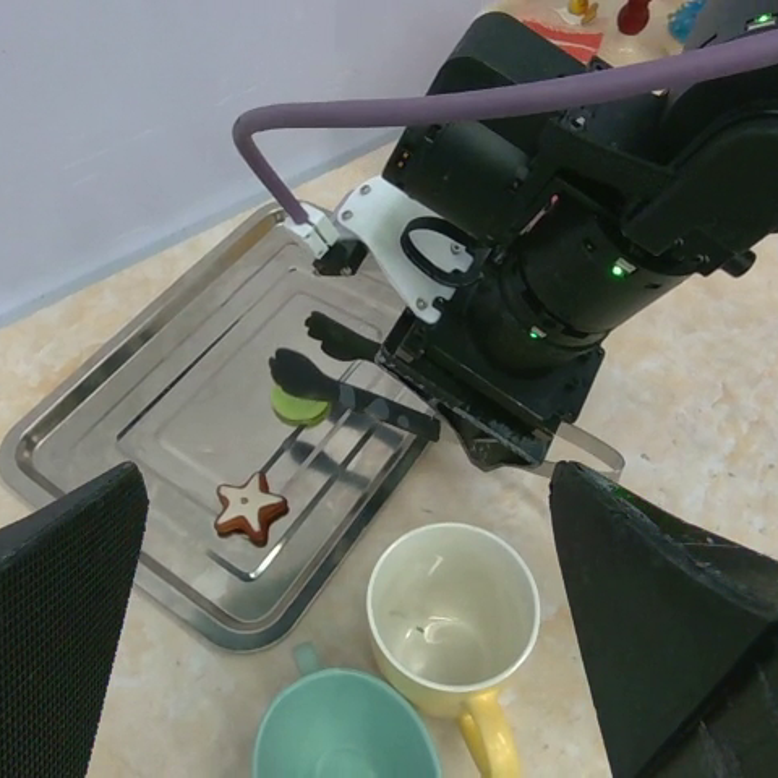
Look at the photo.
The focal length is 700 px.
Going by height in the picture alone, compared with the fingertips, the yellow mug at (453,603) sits lower.
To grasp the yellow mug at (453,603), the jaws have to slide right.
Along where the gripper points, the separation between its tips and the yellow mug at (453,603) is 8.1 cm.
